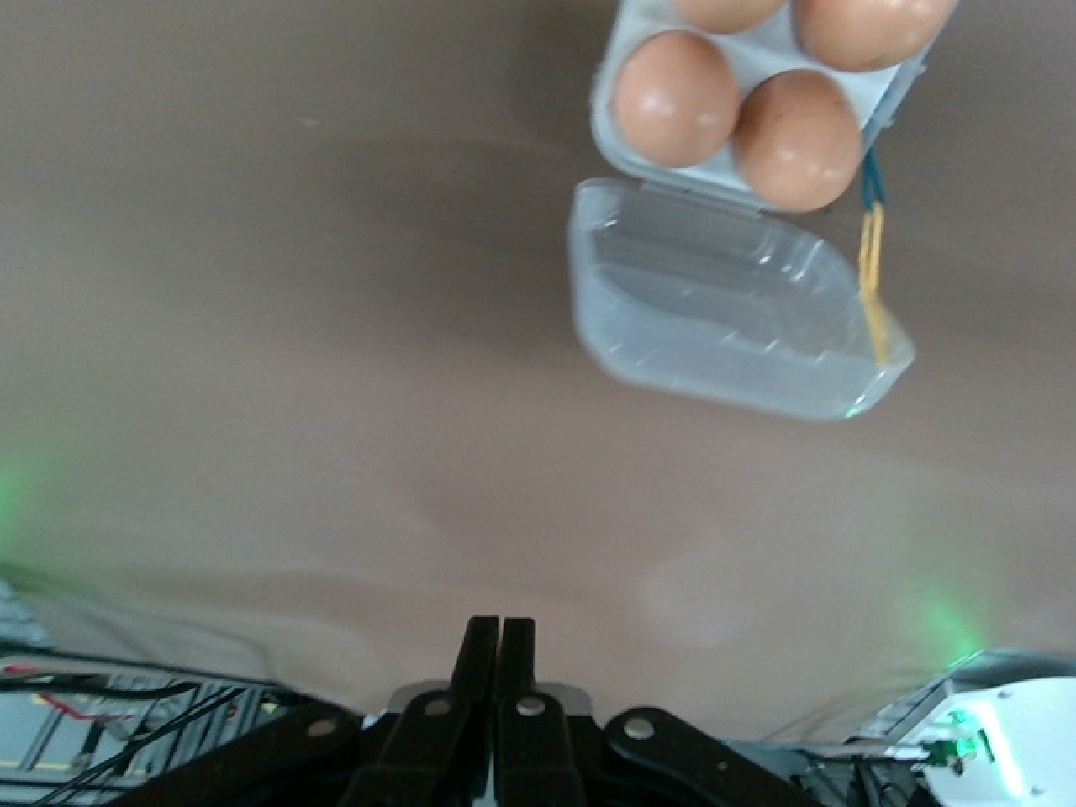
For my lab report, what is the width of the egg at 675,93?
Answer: 0.039 m
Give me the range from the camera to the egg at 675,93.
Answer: 0.204 m
